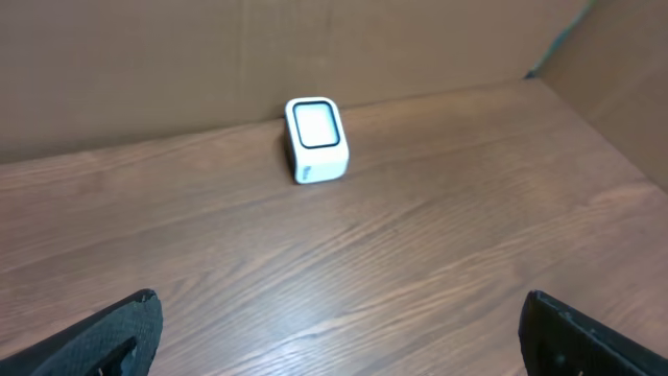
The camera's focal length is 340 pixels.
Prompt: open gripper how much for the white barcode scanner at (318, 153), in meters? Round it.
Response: Approximately 0.10 meters

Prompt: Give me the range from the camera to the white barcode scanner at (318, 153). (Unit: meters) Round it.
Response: Approximately 0.54 meters

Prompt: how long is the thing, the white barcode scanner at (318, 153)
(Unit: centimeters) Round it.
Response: Approximately 14 centimeters

